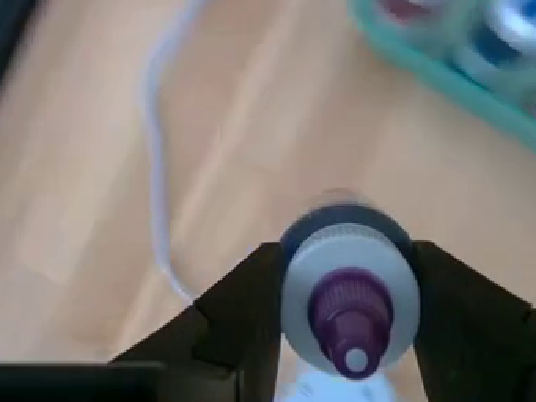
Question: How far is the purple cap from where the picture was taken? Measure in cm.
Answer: 8.5

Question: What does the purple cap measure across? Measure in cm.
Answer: 1.4

